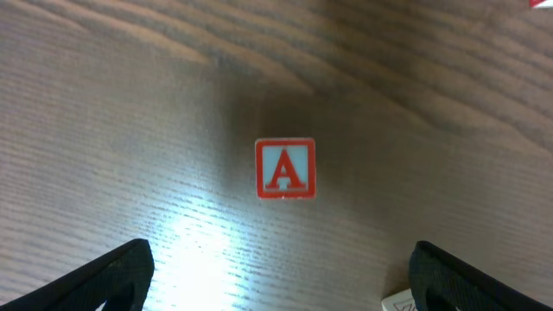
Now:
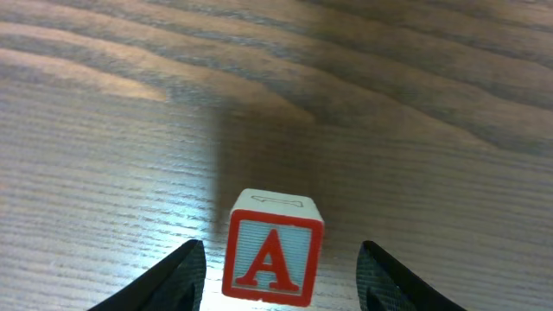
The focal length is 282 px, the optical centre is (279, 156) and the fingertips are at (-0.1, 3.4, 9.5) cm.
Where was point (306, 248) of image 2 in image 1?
[304, 159]
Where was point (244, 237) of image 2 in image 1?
[266, 157]
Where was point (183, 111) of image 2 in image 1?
[225, 76]
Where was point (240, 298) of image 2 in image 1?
[270, 197]
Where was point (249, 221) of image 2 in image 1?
[268, 146]
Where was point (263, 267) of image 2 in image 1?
[281, 175]
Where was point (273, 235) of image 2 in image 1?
[284, 153]
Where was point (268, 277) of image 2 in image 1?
[285, 181]
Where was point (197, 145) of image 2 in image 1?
[232, 100]
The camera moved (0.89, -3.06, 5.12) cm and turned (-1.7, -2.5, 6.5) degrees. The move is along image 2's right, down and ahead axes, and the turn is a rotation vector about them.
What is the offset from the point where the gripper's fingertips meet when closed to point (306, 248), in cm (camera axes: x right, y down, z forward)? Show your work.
In image 1: (304, 159)
Lens distortion: small
Corrected for the turn = (304, 159) rotated by (1.7, 2.5, -6.5) degrees = (316, 147)
Parallax in y = 147 - 248 = -101 px
Pixels from centre = 147 - 156 = -9 px
Depth = (focal length × move down - pixels from centre × move ahead) / parallax = (282 × (-3.06) - (-9) × 5.12) / (-101) = (-862.92 - (-46.08)) / (-101) = -816.84 / (-101) = 8.1 cm
Right of the camera = (x - centre x) × depth / focal length = (306 - 279) × 8.1 / 282 = 0.8 cm
Down from the camera = (y - centre y) × depth / focal length = (248 - 156) × 8.1 / 282 = 2.6 cm
Offset = (right, down, depth) - fingertips = (0.8, 2.6, 8.1) - (-0.1, 3.4, 9.5) = (0.9, -0.8, -1.4) cm
Between the fingers? maybe
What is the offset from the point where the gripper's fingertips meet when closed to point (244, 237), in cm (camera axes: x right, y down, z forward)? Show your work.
In image 1: (266, 157)
Lens distortion: small
Corrected for the turn = (266, 157) rotated by (1.7, 2.5, -6.5) degrees = (278, 149)
Parallax in y = 149 - 237 = -88 px
Pixels from centre = 149 - 156 = -7 px
Depth = (focal length × move down - pixels from centre × move ahead) / parallax = (282 × (-3.06) - (-7) × 5.12) / (-88) = (-862.92 - (-35.84)) / (-88) = -827.08 / (-88) = 9.4 cm
Right of the camera = (x - centre x) × depth / focal length = (244 - 279) × 9.4 / 282 = -1.2 cm
Down from the camera = (y - centre y) × depth / focal length = (237 - 156) × 9.4 / 282 = 2.7 cm
Offset = (right, down, depth) - fingertips = (-1.2, 2.7, 9.4) - (-0.1, 3.4, 9.5) = (-1.1, -0.7, -0.1) cm
Between the fingers? yes
